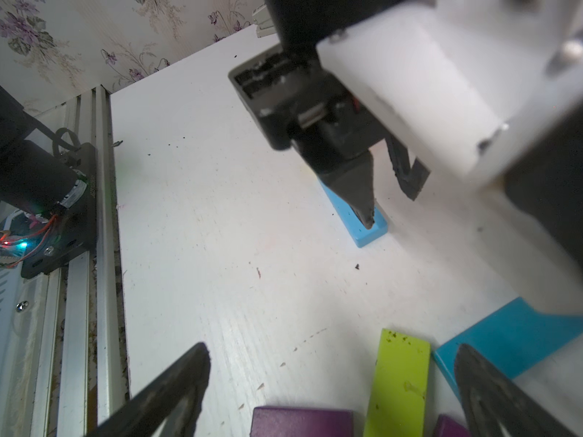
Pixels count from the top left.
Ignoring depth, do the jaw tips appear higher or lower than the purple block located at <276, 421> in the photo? higher
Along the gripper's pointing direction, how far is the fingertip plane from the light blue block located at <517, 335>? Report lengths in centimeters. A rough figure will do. 4
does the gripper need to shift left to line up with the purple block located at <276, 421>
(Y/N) Y
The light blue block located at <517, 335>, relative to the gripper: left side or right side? right
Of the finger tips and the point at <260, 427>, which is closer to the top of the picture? the finger tips
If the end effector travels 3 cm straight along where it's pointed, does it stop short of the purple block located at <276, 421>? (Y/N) N
